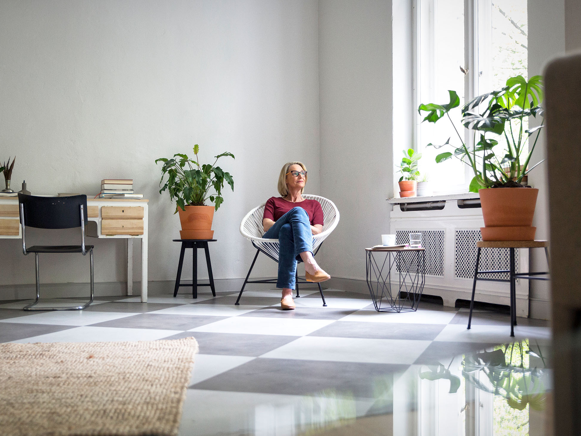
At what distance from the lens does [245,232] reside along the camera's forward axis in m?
3.46

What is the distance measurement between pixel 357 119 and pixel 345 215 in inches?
32.2

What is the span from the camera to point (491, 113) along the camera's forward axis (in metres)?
2.19

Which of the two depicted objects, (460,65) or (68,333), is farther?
(460,65)

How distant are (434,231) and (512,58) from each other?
3.96 ft

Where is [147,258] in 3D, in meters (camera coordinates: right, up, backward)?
(-1.08, -0.30, -3.62)

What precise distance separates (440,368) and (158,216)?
2.96 meters

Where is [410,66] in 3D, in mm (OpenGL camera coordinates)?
(933, 1181, -3785)

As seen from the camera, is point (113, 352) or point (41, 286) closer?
point (113, 352)

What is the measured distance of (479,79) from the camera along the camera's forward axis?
325cm

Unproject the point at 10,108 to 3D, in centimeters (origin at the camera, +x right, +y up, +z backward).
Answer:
(-213, 83, -365)

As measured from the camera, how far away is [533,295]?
2643 mm

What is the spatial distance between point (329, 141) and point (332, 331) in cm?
248

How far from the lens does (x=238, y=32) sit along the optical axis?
433cm

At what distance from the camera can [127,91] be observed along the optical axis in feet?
13.1

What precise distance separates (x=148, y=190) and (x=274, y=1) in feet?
6.88

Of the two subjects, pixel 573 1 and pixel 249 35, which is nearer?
pixel 573 1

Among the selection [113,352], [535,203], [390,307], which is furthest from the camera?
[390,307]

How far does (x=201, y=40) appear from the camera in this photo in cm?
421

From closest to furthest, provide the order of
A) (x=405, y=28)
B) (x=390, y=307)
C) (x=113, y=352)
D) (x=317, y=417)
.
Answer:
(x=317, y=417), (x=113, y=352), (x=390, y=307), (x=405, y=28)

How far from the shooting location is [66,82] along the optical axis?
3806mm

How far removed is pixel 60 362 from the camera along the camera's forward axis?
1.65m

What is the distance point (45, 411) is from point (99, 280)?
2852 millimetres
